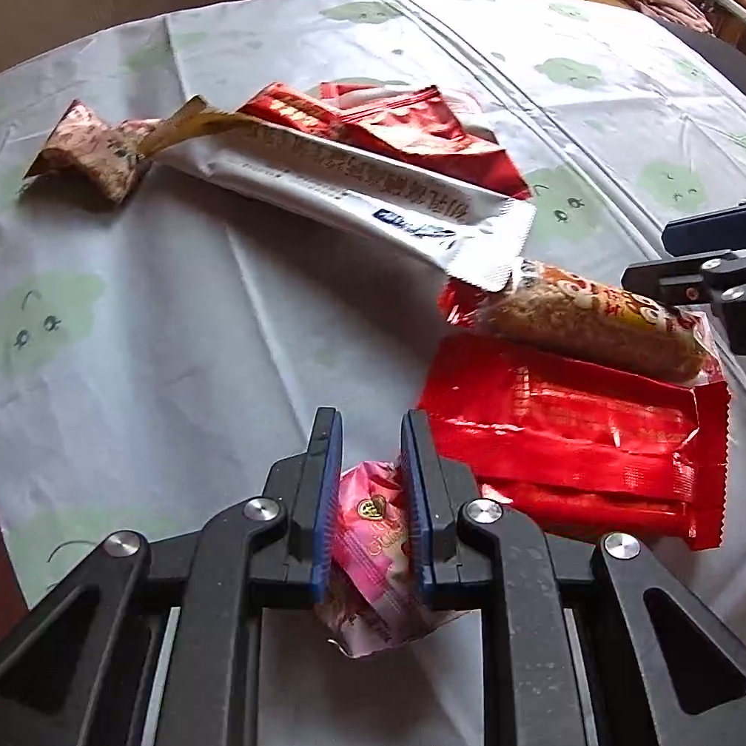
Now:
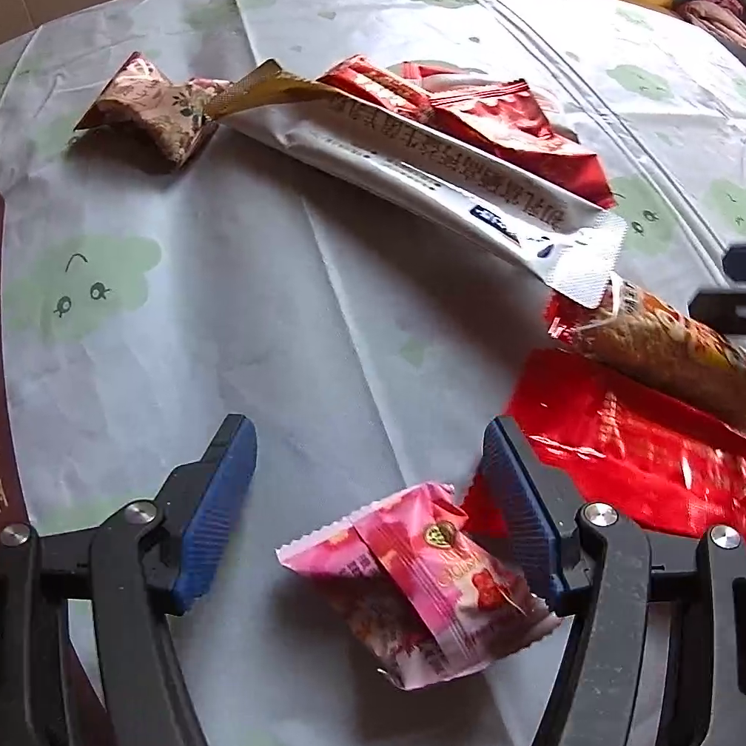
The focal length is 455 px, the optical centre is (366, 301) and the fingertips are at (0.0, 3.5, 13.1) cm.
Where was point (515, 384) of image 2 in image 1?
[427, 373]
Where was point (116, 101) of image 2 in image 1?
[58, 149]
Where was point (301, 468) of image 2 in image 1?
[230, 470]
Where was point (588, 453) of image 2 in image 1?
[504, 428]
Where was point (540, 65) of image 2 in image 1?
[463, 69]
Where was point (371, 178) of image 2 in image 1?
[284, 196]
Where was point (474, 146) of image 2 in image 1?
[379, 155]
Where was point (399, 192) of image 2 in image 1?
[308, 205]
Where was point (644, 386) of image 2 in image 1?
[560, 357]
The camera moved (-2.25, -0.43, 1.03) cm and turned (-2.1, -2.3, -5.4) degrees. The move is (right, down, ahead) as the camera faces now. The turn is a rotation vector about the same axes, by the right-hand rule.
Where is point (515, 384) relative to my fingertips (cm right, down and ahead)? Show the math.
Same point in image 1: (427, 373)
Lens distortion: too large to triangulate
Estimated depth ~ 13.8 cm
Right of the camera ~ 4.7 cm
Down from the camera ~ 2.6 cm
Offset = (right, down, depth) - fingertips = (4.7, 2.6, 13.8) - (0.0, 3.5, 13.1) = (4.7, -0.9, 0.7) cm
Between the fingers? maybe
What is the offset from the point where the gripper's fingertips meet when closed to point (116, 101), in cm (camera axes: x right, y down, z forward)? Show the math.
Same point in image 1: (58, 149)
Lens distortion: too large to triangulate
Estimated depth ~ 16.3 cm
Right of the camera ~ -11.0 cm
Down from the camera ~ -8.8 cm
Offset = (right, down, depth) - fingertips = (-11.0, -8.8, 16.3) - (0.0, 3.5, 13.1) = (-11.0, -12.3, 3.2) cm
Between the fingers? no
